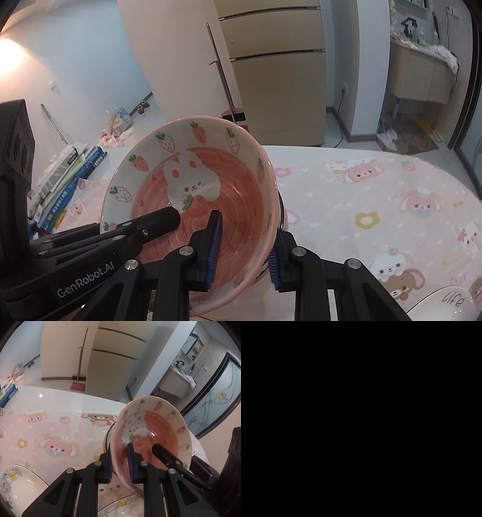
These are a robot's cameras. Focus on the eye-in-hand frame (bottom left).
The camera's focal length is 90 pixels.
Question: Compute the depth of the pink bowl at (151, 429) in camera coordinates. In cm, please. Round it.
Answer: 15 cm

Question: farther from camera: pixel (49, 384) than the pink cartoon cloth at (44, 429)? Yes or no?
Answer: yes

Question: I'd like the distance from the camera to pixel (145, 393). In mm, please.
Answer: 1413 mm

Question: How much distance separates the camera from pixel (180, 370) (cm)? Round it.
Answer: 141 cm

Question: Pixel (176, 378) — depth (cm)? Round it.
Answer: 115 cm

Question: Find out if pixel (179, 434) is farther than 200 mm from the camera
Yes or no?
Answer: no

